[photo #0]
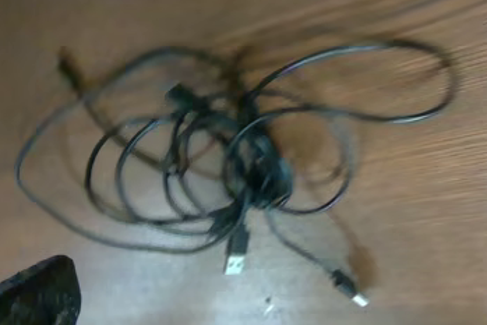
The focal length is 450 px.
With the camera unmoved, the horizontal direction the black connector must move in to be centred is left.
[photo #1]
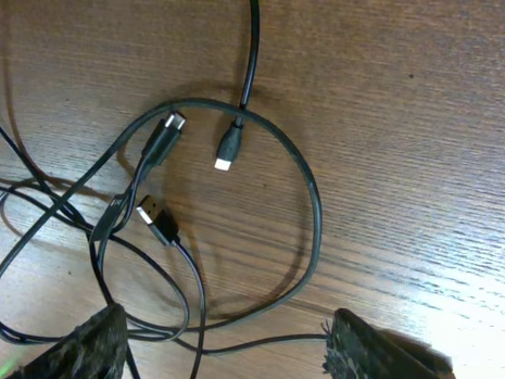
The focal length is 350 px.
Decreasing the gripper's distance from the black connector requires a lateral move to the left.
